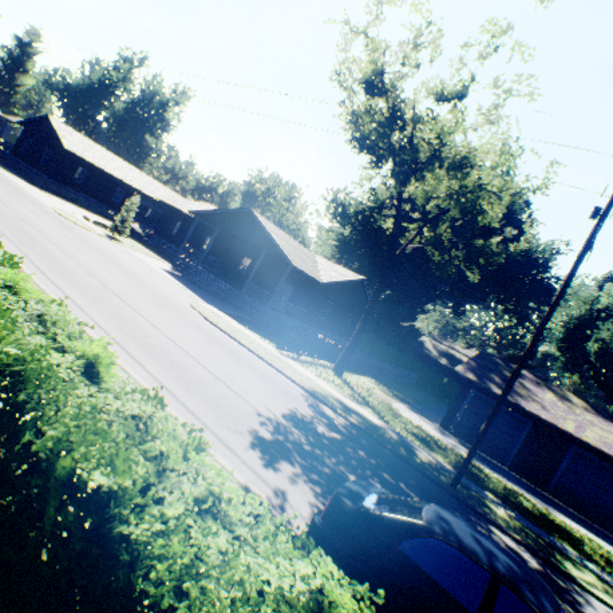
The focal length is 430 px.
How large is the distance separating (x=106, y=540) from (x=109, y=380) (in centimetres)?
157

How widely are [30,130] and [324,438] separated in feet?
165

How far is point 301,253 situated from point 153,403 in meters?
30.2

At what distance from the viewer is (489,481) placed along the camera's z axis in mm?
18866

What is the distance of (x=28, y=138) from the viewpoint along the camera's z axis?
1738 inches

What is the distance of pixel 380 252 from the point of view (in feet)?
155

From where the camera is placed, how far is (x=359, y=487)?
22.2ft

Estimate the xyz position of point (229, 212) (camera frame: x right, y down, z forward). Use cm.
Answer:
(-583, -708, 3135)

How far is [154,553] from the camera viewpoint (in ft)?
8.79

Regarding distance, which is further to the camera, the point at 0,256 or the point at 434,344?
the point at 434,344

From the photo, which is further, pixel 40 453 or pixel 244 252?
pixel 244 252

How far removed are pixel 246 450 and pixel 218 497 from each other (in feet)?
18.3

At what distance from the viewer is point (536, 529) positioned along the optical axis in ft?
49.9

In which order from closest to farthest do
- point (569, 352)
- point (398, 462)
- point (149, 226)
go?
point (398, 462) < point (149, 226) < point (569, 352)

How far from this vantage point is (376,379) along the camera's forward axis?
33772mm

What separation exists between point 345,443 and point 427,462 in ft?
14.9

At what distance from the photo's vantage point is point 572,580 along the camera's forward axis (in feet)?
40.5

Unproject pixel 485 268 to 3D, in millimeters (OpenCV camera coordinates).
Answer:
(21937, -4846, 54550)

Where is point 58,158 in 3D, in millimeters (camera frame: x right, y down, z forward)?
(-24815, -14756, 40407)

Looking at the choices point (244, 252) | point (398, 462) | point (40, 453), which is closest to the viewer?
point (40, 453)

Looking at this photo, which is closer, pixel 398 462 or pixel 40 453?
pixel 40 453

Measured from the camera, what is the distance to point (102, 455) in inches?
122

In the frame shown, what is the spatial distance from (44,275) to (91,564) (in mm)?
12015
